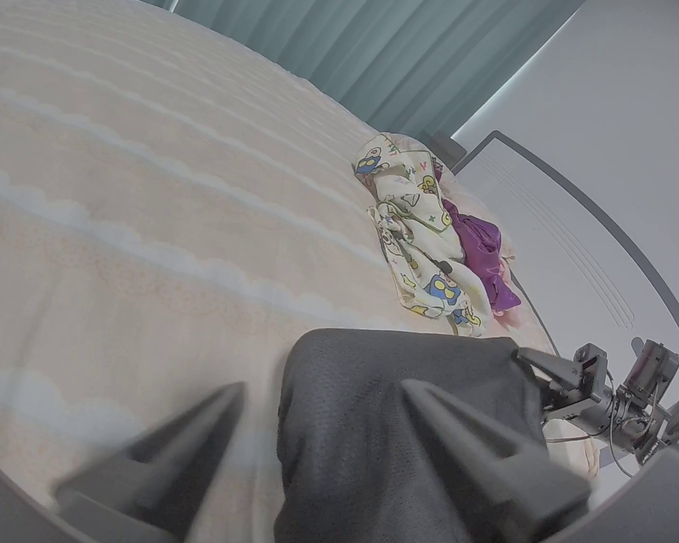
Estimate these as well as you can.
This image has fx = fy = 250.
The extra depth of point (328, 249) over point (191, 259) is 0.083 m.
In the depth comparison of point (208, 54) and point (318, 54), the closer one is point (208, 54).
Seen from the camera, point (309, 266) lies at a depth of 0.168 m.
The distance from the camera to point (332, 102) comes out to 0.821 m.
Looking through the camera, point (245, 330) is about 0.111 m away.
